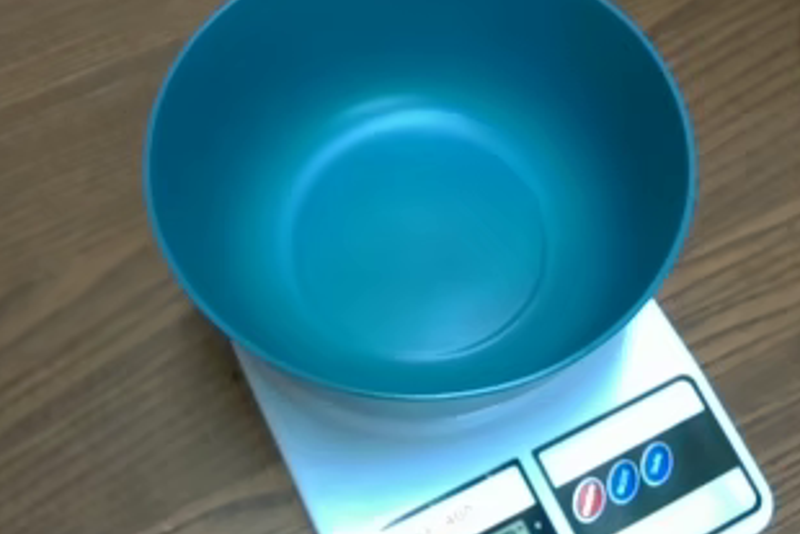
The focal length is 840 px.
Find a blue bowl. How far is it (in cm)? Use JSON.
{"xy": [424, 163], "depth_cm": 32.3}
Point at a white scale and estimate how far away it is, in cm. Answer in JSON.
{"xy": [517, 512], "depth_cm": 29.1}
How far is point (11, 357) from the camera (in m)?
0.327
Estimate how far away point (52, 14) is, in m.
0.399
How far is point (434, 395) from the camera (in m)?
0.226
